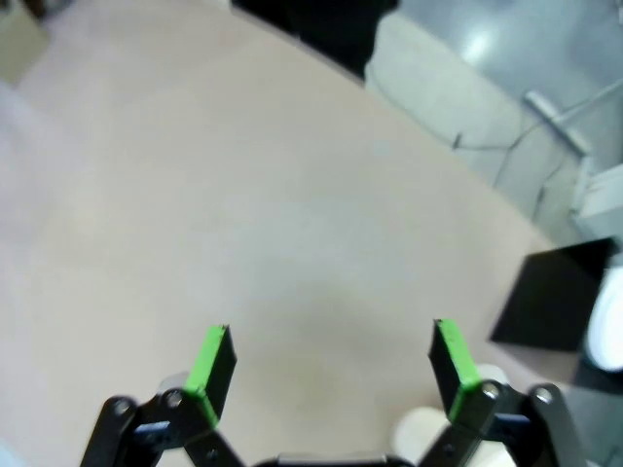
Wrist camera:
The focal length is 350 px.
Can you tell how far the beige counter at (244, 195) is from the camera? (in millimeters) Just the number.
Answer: 339
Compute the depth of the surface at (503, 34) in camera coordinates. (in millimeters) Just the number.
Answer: 1535
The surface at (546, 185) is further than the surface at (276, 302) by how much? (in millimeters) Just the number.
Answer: 1062
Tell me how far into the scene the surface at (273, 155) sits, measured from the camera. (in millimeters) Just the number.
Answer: 347
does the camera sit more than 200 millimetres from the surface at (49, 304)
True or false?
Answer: True.
